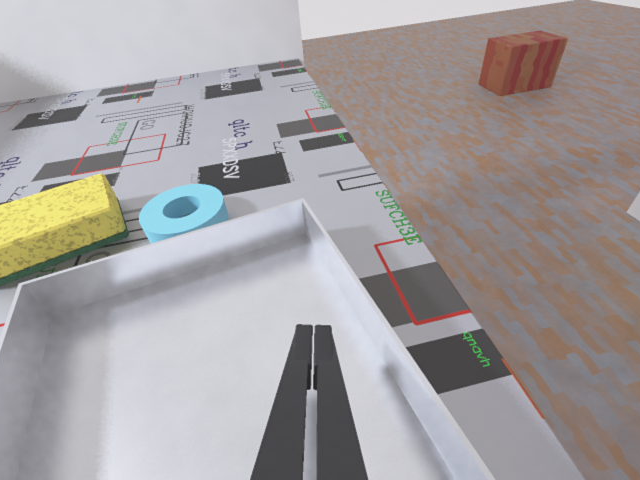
The side-to-side move that centers the gripper on the sponge near (40,231) is 0.209 m left.
The side-to-side move that centers the gripper on the roll of tape near (181,207) is 0.121 m left.
The side-to-side move that centers the gripper on the tray near (199,364) is 0.066 m left.
The side-to-side move that centers the gripper on the spot at pixel (28,250) is 0.219 m left.
